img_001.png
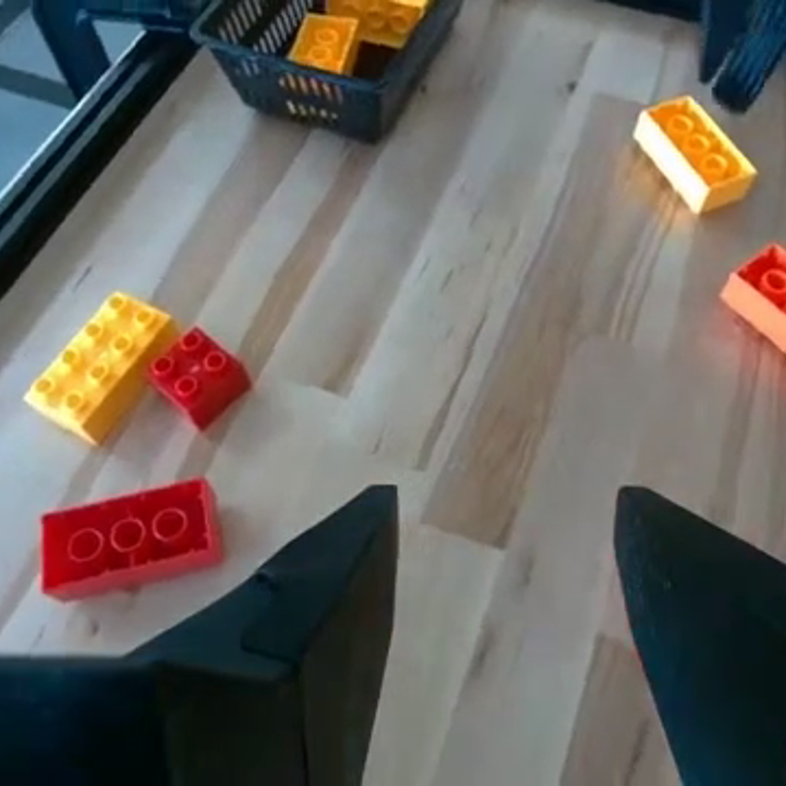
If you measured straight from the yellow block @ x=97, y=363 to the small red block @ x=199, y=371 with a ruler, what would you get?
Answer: about 45 mm
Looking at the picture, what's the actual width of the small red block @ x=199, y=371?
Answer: about 38 mm
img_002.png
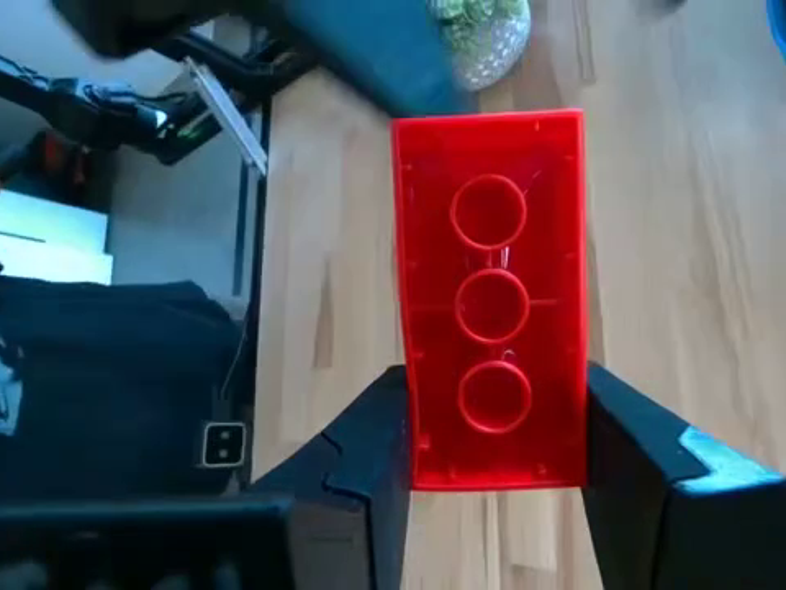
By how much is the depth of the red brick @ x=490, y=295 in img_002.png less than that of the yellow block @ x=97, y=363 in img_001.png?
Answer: 222 mm
